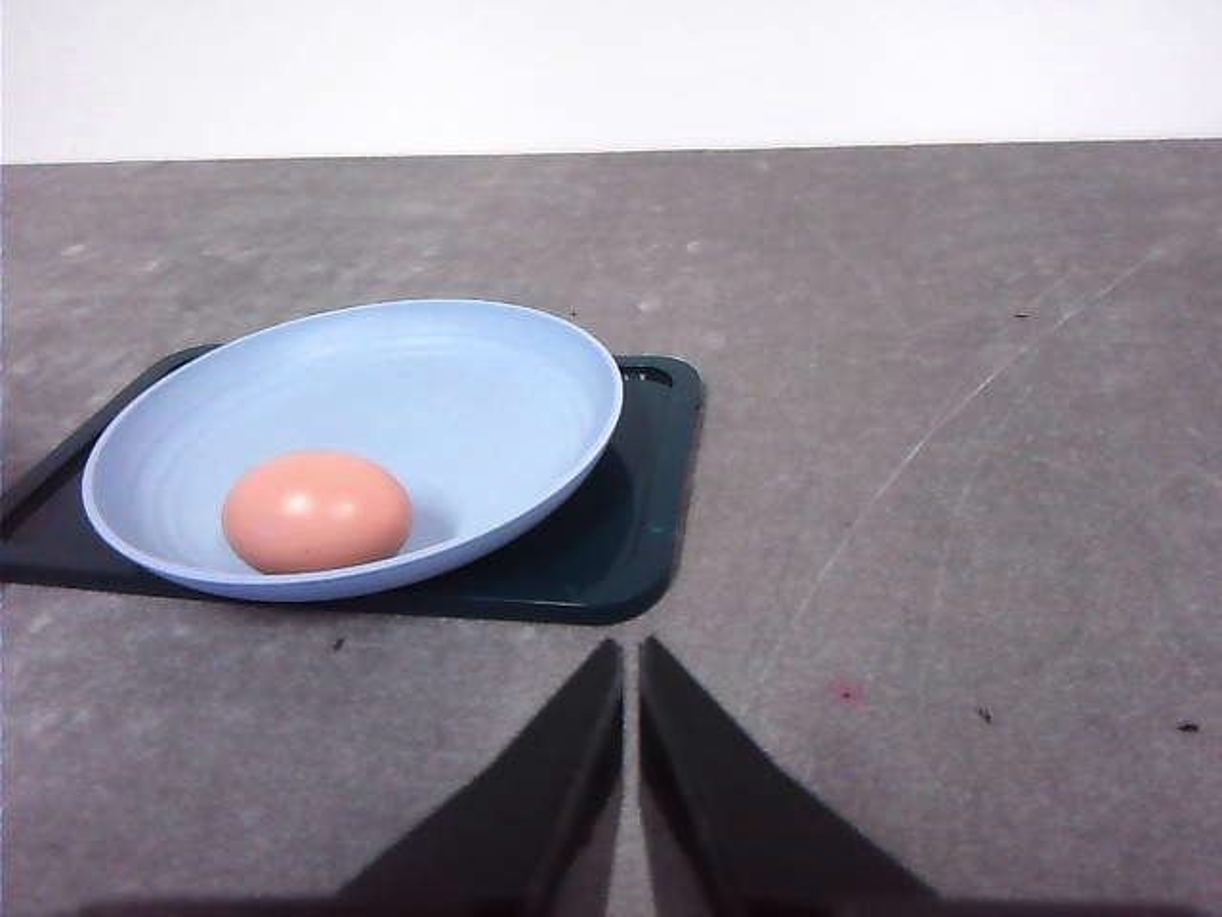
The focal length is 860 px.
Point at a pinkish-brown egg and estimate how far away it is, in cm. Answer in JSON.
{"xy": [308, 511], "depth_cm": 27.2}
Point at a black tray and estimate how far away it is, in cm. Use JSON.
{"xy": [596, 562], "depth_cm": 29.8}
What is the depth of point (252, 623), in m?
0.29
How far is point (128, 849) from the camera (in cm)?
22.4
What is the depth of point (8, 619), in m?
0.30
